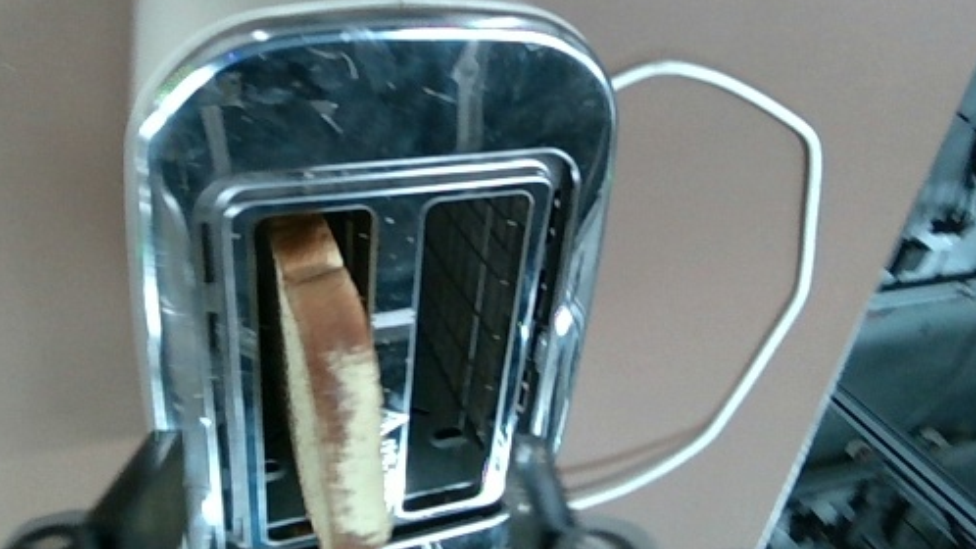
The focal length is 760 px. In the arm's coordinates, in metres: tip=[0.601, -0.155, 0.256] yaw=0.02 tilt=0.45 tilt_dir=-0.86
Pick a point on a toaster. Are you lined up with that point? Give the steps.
Toaster: pixel (359, 93)
Going straight down, the gripper lands at: (305, 329)
Gap right in the picture ≈ 0.023 m
Gap up in the picture ≈ 0.059 m
Picture right, in the arm's axes = (cos(yaw), sin(yaw)) = (cos(0.02), sin(0.02)) = (1.000, 0.020)
Picture up, in the arm's axes = (-sin(yaw), cos(yaw)) = (-0.020, 1.000)
Move = gap right · picture right + gap up · picture up = 0.023 · (1.000, 0.020) + 0.059 · (-0.020, 1.000) = (0.022, 0.059) m
Goal = tip + move = (0.601, -0.155) + (0.022, 0.059) = (0.623, -0.096) m
Distance to move = √(0.022² + 0.059²) = 0.063 m
Lined up (within 0.02 m)? 0.063 ≥ 0.02, so no
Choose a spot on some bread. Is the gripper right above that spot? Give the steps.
Bread: pixel (328, 395)
Going straight down, the gripper lands at: (305, 329)
Gap right in the picture ≈ 0.005 m
Gap up in the picture ≈ -0.018 m
Picture right, in the arm's axes = (cos(yaw), sin(yaw)) = (cos(0.02), sin(0.02)) = (1.000, 0.020)
Picture up, in the arm's axes = (-sin(yaw), cos(yaw)) = (-0.020, 1.000)
Move = gap right · picture right + gap up · picture up = 0.005 · (1.000, 0.020) + (-0.018) · (-0.020, 1.000) = (0.005, -0.018) m
Goal = tip + move = (0.601, -0.155) + (0.005, -0.018) = (0.606, -0.173) m
Distance to move = √(0.005² + (-0.018)²) = 0.019 m
Lined up (within 0.02 m)? 0.019 < 0.02, so yes
